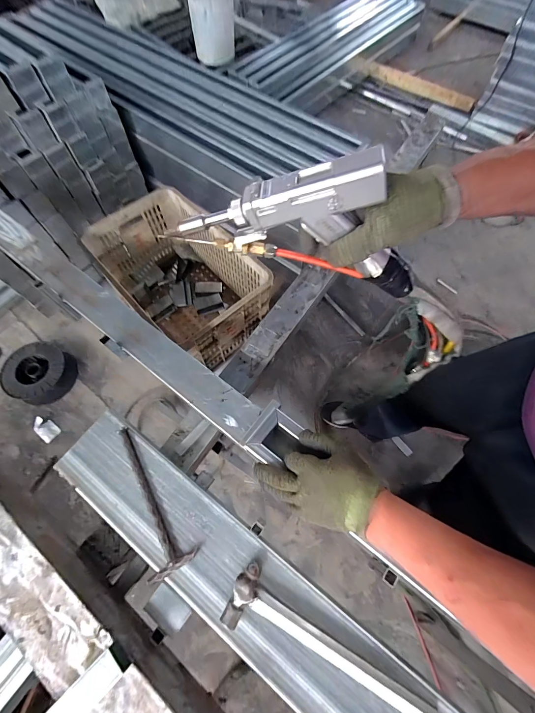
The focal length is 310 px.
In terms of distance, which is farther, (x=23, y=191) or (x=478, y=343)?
(x=478, y=343)

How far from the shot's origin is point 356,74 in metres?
2.073

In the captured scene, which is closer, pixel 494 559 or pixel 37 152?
pixel 494 559

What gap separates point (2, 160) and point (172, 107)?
0.600 metres

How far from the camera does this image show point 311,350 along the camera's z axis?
146.8 cm

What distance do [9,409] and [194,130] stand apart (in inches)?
53.53

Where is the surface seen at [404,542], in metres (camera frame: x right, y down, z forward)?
(0.151, 0.205, 0.338)

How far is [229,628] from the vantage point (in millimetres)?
489

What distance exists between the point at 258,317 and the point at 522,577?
0.829m

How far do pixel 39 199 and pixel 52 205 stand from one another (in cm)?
4.6

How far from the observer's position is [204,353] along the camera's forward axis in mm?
899

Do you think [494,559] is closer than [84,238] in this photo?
Yes

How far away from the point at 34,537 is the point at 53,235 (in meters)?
1.135

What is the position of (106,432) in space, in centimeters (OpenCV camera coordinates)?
(-32.8, 15.6, 62.7)

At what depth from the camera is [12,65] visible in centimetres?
89.7

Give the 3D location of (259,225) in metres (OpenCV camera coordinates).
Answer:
(-0.009, -0.138, 0.323)

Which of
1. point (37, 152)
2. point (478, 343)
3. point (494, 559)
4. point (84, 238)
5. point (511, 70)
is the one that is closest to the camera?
point (494, 559)

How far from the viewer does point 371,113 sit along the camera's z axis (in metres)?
2.271

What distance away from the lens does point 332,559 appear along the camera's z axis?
1138 mm

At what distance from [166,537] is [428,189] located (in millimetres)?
641

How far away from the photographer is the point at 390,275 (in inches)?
14.50

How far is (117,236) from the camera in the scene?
99.1 centimetres

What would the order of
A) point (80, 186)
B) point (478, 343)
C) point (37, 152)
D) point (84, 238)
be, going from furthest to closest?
point (478, 343)
point (80, 186)
point (37, 152)
point (84, 238)
